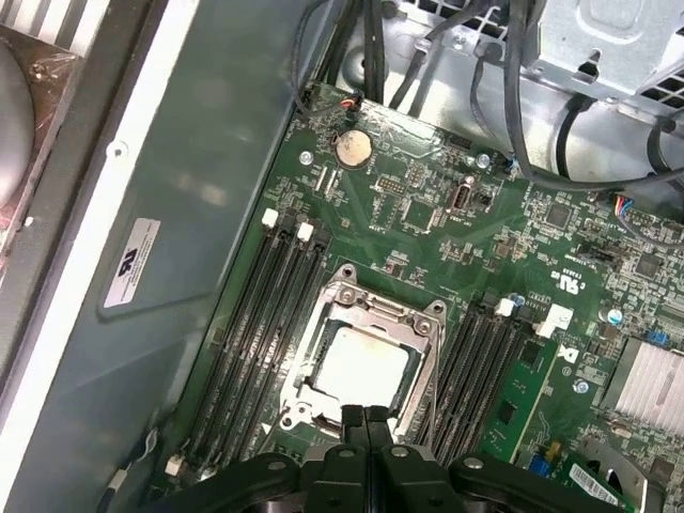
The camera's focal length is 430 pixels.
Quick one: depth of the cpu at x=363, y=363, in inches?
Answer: About 9.3 inches.
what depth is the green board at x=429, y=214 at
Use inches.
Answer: About 9.5 inches.
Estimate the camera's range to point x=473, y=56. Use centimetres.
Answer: About 25.4 centimetres.
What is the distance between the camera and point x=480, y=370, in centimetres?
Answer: About 23.9 centimetres.
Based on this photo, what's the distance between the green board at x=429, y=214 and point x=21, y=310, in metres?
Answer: About 0.196 metres.
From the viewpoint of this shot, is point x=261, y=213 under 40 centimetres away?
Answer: Yes.
